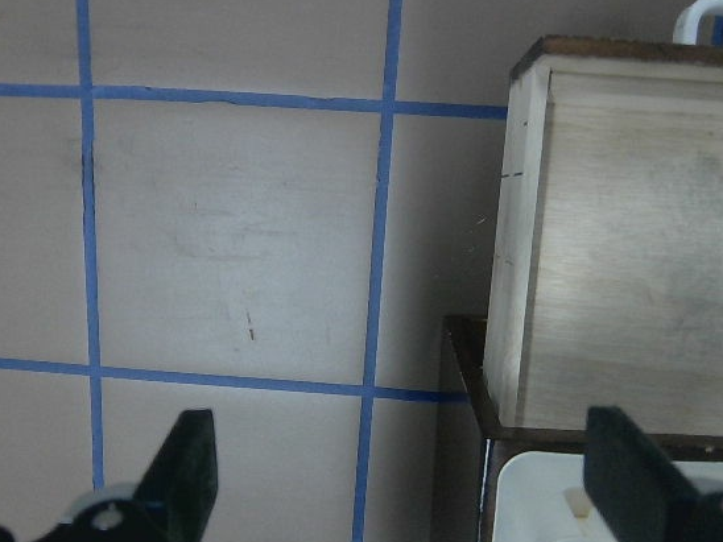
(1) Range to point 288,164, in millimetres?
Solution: Roughly 491 millimetres
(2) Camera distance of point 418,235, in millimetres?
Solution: Roughly 499 millimetres
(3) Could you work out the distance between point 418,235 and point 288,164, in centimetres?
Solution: Roughly 11.9 centimetres
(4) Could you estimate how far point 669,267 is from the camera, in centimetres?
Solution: Roughly 37.1 centimetres
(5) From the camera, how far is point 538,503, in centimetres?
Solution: Roughly 26.8 centimetres
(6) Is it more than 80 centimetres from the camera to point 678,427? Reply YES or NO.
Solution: NO
